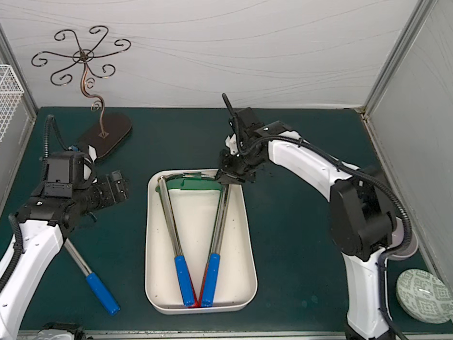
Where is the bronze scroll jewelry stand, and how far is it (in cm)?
(94, 48), 94.8 cm
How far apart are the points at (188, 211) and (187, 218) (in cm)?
2.8
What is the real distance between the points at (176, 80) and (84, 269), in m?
0.637
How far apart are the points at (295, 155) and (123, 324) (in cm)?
55.4
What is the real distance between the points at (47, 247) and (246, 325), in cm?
51.3
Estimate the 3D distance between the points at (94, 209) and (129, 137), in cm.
48.4
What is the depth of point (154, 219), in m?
0.965
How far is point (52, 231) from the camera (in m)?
0.535
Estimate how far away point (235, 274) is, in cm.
87.6
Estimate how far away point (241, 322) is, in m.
0.809
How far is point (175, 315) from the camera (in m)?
0.811
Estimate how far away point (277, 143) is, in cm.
69.5
